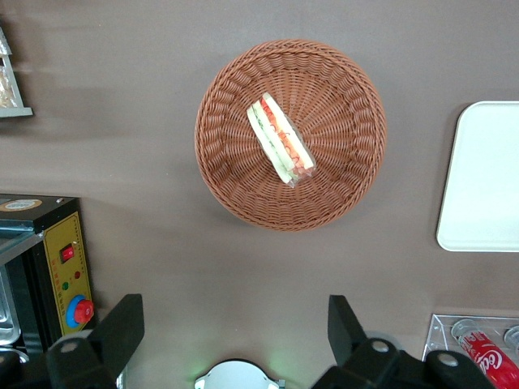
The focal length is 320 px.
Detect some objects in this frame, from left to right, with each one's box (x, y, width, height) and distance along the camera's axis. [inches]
black and yellow machine: [0, 194, 95, 164], 19.7 in
brown wicker basket: [195, 40, 191, 191], 19.9 in
wrapped sandwich: [247, 93, 68, 94], 17.6 in
white tray: [437, 101, 82, 151], 22.0 in
red soda bottle: [452, 319, 67, 70], 20.1 in

